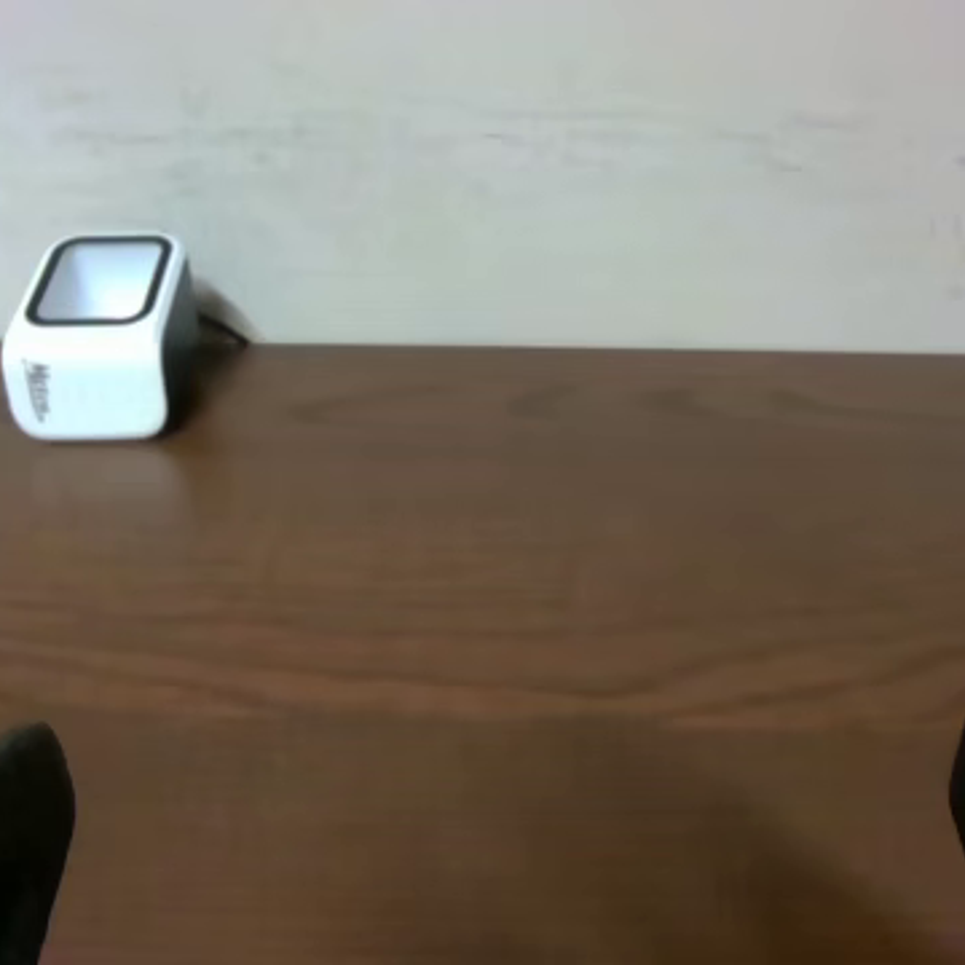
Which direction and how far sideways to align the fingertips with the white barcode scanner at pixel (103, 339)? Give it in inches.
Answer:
8.4 in left.
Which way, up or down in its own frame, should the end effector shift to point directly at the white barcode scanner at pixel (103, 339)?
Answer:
It's down.
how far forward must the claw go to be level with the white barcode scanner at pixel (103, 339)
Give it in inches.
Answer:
15.1 in in the pointing direction.
